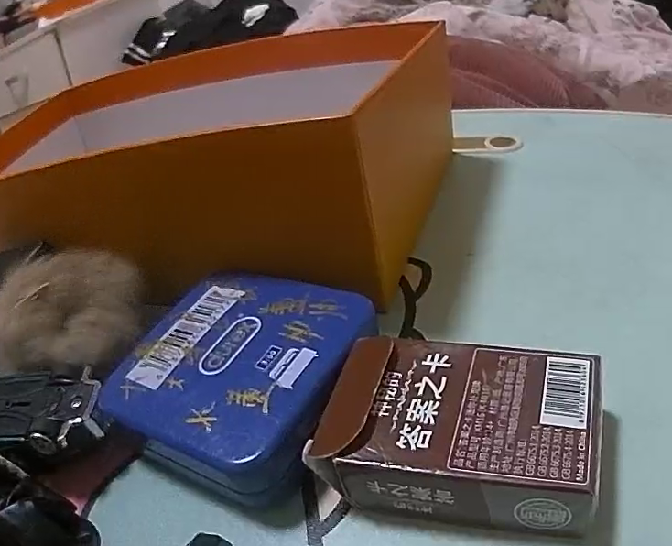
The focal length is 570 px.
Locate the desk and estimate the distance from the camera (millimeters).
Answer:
(645, 234), 189 millimeters

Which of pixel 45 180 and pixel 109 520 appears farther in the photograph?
pixel 45 180

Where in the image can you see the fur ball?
(69, 307)

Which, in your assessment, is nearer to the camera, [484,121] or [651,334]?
[651,334]

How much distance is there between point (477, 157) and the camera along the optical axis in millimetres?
266

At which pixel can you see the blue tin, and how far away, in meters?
[252, 380], 0.141 meters

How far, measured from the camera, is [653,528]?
0.100 m

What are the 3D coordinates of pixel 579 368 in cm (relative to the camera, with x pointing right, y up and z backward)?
(5.6, -2.1, -11.9)

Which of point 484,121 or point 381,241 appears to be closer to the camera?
point 381,241

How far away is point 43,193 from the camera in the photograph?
0.191m

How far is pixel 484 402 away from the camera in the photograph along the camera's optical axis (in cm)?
11.8

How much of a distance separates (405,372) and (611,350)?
2.53 inches

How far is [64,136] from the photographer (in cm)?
32.5

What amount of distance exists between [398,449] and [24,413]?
0.116 m

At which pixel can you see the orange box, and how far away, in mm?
(243,197), 174 mm

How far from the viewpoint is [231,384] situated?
0.141 metres

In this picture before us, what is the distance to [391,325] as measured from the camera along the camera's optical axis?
0.176 metres

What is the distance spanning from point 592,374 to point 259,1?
1.385 meters

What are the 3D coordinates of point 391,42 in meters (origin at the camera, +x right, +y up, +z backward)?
(0.021, 0.111, -0.255)

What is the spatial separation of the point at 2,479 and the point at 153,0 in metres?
1.658

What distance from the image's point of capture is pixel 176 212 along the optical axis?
0.614ft
